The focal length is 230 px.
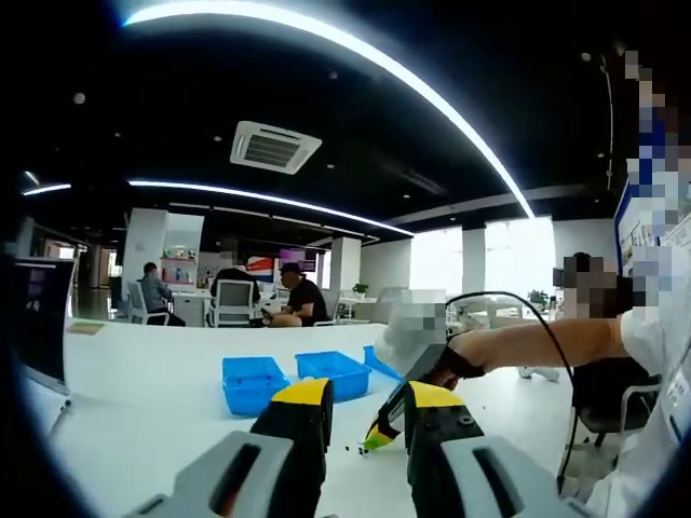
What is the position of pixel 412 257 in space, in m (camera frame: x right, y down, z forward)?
(1.234, -0.543, 5.438)

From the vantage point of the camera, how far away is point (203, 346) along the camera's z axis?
0.60 m

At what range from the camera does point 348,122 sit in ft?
6.60

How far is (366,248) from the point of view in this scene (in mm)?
6045

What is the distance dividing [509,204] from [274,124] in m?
4.25

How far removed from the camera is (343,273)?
17.565 feet

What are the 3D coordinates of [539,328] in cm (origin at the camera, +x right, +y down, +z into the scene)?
(20.8, 5.7, 20.4)

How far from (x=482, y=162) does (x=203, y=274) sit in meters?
5.72

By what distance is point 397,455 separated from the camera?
0.792 ft

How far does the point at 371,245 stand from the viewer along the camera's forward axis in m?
5.95

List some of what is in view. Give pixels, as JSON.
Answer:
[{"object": "bins", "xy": [255, 383]}]

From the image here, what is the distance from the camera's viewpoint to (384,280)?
18.388 ft

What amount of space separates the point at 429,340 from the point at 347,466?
194 mm

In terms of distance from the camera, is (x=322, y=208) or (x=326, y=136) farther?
(x=322, y=208)

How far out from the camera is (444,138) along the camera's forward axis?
7.235ft

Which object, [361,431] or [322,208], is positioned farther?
[322,208]

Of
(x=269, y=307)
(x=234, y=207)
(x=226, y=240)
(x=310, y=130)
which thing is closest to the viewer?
(x=310, y=130)

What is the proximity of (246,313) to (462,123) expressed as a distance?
306.4 cm
